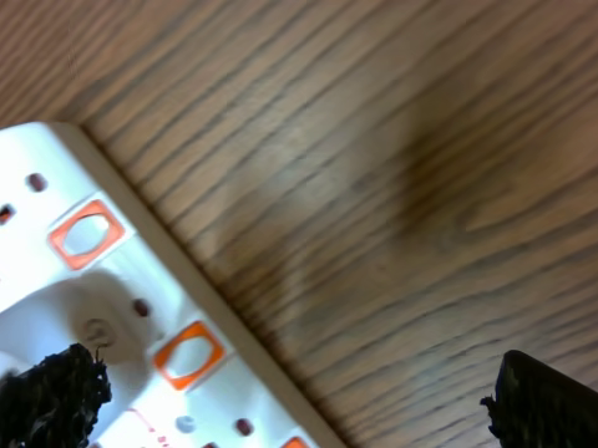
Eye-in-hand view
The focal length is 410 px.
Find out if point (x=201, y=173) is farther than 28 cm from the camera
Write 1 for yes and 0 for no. 0
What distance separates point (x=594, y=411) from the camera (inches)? 2.6 in
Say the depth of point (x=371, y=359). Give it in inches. 6.1 in
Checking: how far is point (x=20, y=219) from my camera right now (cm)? 13.7 cm
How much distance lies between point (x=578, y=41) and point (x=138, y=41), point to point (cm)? 14.8 cm
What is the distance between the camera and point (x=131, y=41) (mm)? 146 mm
